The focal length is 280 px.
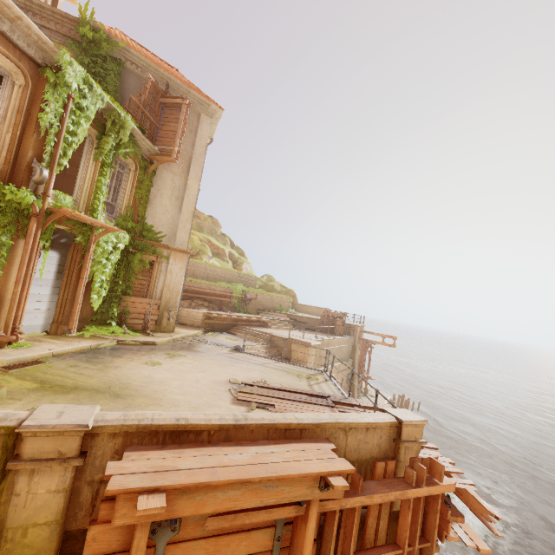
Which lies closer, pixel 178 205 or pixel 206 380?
pixel 206 380

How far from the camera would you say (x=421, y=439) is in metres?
4.93

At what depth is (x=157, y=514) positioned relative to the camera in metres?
2.78

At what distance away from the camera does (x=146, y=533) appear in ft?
9.37

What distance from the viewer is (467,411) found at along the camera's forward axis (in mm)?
37656

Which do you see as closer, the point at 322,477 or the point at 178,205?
the point at 322,477

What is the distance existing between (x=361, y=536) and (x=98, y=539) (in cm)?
381

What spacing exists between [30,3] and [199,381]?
53.5 feet

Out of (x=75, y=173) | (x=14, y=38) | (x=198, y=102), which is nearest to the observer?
(x=14, y=38)

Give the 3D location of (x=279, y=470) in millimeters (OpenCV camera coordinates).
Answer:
(25, 2227, 3203)

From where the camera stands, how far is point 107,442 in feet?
10.5

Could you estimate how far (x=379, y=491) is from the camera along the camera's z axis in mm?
4145

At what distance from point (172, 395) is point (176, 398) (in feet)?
0.79

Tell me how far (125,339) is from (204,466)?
999 centimetres

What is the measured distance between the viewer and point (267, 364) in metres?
12.1

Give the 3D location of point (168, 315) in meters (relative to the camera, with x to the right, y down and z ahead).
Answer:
(-5.66, 1.96, 14.43)

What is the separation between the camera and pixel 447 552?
42.0ft

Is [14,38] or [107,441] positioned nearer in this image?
[107,441]

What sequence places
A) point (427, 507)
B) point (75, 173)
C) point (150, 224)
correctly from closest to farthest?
point (427, 507) < point (150, 224) < point (75, 173)

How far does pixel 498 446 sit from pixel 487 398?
2479 centimetres

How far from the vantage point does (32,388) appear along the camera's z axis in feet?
20.3

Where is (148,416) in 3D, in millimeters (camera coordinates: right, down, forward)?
(-1592, 1720, 3430)

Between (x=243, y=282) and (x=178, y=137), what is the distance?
14.5m
